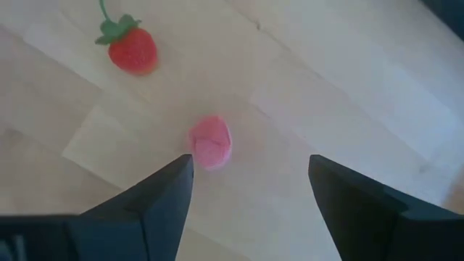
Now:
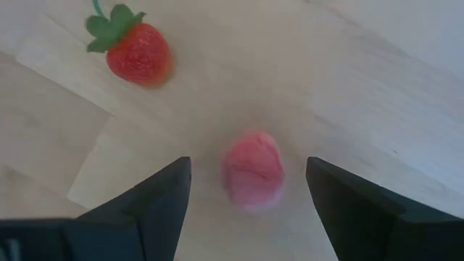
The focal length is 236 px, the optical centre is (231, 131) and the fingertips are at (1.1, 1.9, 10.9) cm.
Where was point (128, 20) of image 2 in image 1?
[130, 25]
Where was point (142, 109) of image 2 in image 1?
[130, 91]
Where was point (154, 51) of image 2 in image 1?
[146, 49]
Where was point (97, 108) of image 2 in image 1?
[93, 86]
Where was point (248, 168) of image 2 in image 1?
[207, 138]
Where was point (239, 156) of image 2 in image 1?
[201, 131]
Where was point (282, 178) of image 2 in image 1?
[230, 147]
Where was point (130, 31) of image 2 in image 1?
[130, 33]
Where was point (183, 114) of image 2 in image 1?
[161, 97]
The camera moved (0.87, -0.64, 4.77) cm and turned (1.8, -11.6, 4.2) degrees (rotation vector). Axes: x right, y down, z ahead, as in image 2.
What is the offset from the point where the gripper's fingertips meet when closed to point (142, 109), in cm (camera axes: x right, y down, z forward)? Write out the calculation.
Match in image 1: (130, 91)
Lens distortion: small
With the camera's turn undone = (130, 91) rotated by (-1.8, 11.6, -4.2) degrees = (181, 106)
Disparity in x = 181 - 142 = 39 px
Pixels from centre = 181 - 231 = -50 px
Depth = (focal length * move right - pixels from centre * move ahead) / disparity = (236 * 0.87 - (-50) * 4.77) / 39 = (205.32 - (-238.5)) / 39 = 443.82 / 39 = 11.4 cm
Right of the camera = (x - centre x) * depth / focal length = (142 - 231) * 11.4 / 236 = -4.3 cm
Down from the camera = (y - centre y) * depth / focal length = (109 - 131) * 11.4 / 236 = -1.1 cm
From the fingertips = (right, down, depth) - fingertips = (-4.3, -1.1, 11.4) - (1.1, 1.9, 10.9) = (-5.4, -3.0, 0.5) cm
Is that point where the fingertips would close? no
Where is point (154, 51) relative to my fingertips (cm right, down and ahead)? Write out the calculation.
Match in image 1: (146, 49)
Lens distortion: small
With the camera's turn undone = (146, 49) rotated by (-1.8, 11.6, -4.2) degrees = (192, 66)
Disparity in x = 192 - 154 = 38 px
Pixels from centre = 192 - 231 = -39 px
Depth = (focal length * move right - pixels from centre * move ahead) / disparity = (236 * 0.87 - (-39) * 4.77) / 38 = (205.32 - (-186.03)) / 38 = 391.35 / 38 = 10.3 cm
Right of the camera = (x - centre x) * depth / focal length = (154 - 231) * 10.3 / 236 = -3.4 cm
Down from the camera = (y - centre y) * depth / focal length = (51 - 131) * 10.3 / 236 = -3.5 cm
From the fingertips = (right, down, depth) - fingertips = (-3.4, -3.5, 10.3) - (1.1, 1.9, 10.9) = (-4.5, -5.4, -0.6) cm
Is that point where the fingertips would close? no
